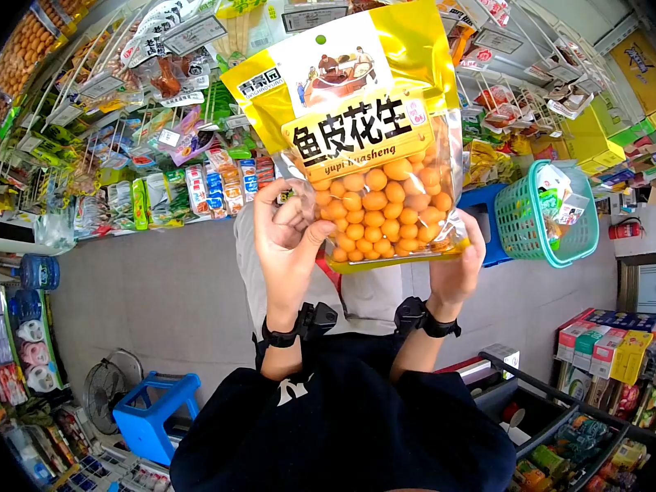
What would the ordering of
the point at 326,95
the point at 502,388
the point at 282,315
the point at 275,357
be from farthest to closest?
the point at 502,388 > the point at 275,357 > the point at 282,315 > the point at 326,95

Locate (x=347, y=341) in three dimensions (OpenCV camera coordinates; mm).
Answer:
(37, 190, 478)

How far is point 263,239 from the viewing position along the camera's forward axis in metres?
0.230

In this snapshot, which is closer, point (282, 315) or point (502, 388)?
point (282, 315)

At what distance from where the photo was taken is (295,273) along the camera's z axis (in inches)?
9.27

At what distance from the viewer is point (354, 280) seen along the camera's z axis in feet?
1.950

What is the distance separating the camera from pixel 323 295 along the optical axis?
0.594 metres

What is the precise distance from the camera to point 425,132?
0.515 ft

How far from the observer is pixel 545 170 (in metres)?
0.521

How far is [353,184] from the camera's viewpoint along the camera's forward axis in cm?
19.7

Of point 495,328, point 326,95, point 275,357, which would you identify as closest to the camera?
point 326,95

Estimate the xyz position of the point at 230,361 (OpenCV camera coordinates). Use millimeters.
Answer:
(-492, 580, 1104)

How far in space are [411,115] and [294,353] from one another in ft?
1.145

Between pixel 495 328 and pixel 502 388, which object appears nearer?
pixel 502 388

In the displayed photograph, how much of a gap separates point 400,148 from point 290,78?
98 mm

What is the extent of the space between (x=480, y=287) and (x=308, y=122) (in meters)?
1.315

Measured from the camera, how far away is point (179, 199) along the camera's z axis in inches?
33.95

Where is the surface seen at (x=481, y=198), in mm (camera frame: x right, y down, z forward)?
(580, -179, 820)

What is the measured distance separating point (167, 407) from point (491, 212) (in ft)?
4.806

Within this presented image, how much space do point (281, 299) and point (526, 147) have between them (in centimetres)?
113.3

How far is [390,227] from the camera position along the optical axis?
21.6 centimetres

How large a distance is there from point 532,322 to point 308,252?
5.236 ft
